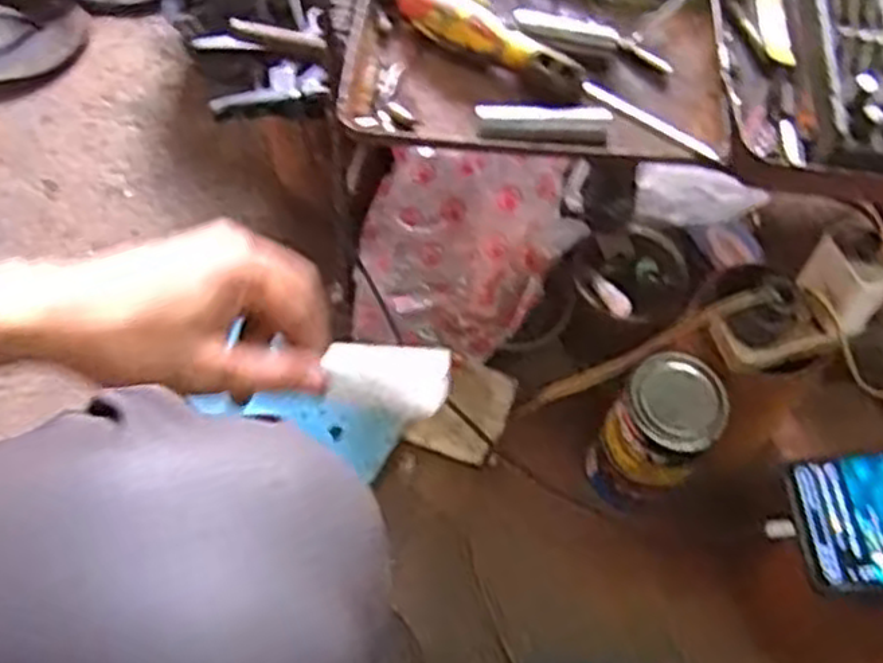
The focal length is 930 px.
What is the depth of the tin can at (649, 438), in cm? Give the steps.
Edges: (701, 360), (612, 504)
True span ~ 12.7 cm
Span in the image = sqrt((701 - 612)**2 + (504 - 360)**2) = 169 px
Distance = focal length * true span / span in the image = 930 * 12.7 / 169 = 69.9 cm
